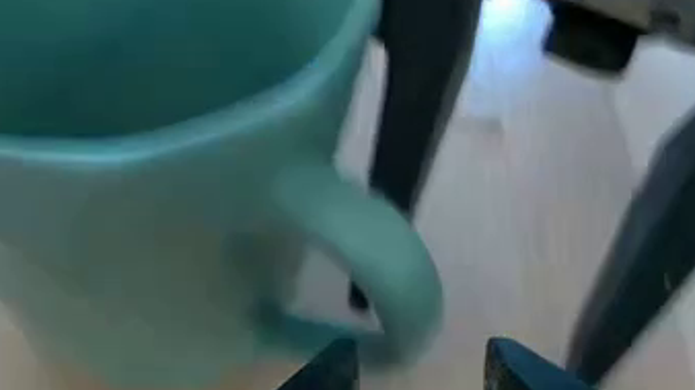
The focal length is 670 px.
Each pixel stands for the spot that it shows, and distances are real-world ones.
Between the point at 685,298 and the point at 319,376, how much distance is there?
0.156m

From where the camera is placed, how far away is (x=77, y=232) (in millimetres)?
90

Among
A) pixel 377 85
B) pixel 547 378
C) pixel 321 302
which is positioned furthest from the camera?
pixel 377 85

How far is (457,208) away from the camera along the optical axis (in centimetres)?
21.2

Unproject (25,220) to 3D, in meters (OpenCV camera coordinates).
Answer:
(-0.042, 0.003, 0.087)

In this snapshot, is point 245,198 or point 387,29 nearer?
point 245,198

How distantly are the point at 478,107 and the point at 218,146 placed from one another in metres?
0.173

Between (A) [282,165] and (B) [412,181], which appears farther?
(B) [412,181]

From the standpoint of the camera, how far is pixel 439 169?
8.69 inches

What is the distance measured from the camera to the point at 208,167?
0.283 ft

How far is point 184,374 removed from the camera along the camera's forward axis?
15.3 centimetres

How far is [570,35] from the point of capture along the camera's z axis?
154 mm

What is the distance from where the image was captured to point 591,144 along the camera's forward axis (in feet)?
0.782

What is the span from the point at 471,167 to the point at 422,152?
103 millimetres

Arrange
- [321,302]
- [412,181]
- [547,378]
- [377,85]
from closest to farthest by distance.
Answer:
[547,378] → [412,181] → [321,302] → [377,85]

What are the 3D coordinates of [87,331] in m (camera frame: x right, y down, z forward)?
(-0.050, 0.026, 0.127)

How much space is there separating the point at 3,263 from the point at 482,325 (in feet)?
0.415

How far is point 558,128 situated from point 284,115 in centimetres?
17.6

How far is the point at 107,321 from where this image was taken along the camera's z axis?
4.72 inches

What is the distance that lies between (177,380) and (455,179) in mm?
110

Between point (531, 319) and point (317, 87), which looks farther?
point (531, 319)

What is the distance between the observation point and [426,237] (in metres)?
0.203

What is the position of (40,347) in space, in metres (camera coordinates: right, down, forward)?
(-0.078, 0.039, 0.166)
